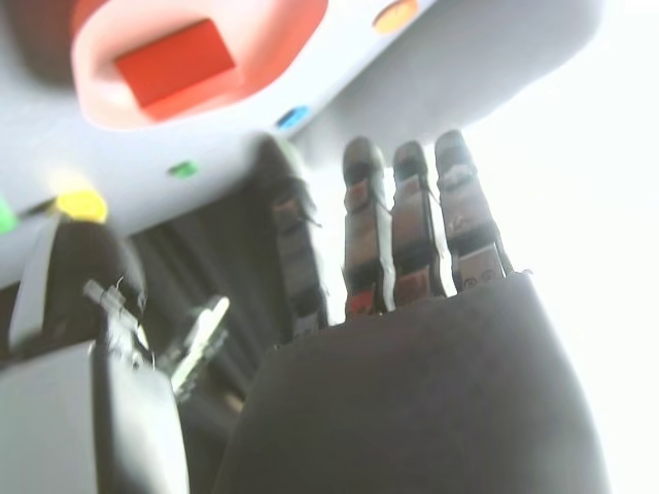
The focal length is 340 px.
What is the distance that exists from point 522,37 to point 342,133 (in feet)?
0.811

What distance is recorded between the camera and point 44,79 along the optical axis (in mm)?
166

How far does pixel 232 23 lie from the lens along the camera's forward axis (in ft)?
0.644

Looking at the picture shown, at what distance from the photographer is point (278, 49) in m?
0.226

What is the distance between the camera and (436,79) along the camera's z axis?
0.364m

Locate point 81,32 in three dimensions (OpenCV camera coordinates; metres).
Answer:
(-0.099, -0.085, 0.121)

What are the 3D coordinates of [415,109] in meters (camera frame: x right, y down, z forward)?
(0.074, -0.179, 0.398)

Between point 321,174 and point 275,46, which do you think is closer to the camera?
point 275,46

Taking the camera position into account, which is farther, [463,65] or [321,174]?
[321,174]

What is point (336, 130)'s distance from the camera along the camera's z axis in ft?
1.593

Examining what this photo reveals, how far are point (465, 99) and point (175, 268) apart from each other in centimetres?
65.5

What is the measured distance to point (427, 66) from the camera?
0.360 m

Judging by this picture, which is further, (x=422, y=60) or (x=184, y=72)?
(x=422, y=60)

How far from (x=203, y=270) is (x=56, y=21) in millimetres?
670

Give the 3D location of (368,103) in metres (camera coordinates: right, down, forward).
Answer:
(0.020, -0.201, 0.429)

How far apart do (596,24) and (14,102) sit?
15.90 inches

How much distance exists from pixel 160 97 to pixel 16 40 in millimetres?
59

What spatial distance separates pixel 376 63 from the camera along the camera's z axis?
38.9 centimetres

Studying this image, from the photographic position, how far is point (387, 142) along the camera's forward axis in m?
0.447

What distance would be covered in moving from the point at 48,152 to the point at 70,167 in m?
0.041

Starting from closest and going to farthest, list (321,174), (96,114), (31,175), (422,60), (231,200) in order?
(96,114) < (31,175) < (422,60) < (321,174) < (231,200)

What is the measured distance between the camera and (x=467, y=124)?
1.225 ft

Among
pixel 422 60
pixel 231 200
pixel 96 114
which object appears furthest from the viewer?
pixel 231 200
